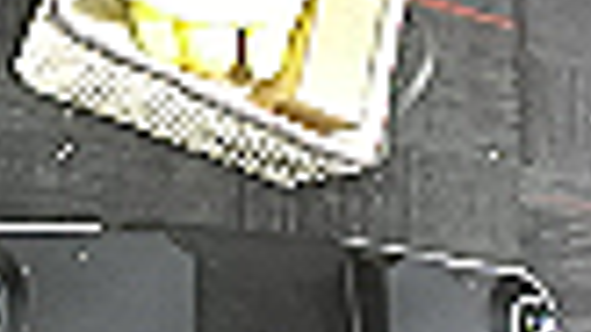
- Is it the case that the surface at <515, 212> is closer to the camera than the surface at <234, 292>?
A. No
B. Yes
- A. No
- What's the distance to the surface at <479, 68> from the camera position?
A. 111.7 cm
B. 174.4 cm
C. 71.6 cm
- A. 111.7 cm
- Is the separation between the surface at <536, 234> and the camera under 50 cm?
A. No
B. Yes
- A. No
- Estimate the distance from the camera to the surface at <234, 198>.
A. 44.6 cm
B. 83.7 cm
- B. 83.7 cm
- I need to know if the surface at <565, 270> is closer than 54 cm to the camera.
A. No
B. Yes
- A. No
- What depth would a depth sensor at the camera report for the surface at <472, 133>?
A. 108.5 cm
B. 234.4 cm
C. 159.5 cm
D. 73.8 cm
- A. 108.5 cm
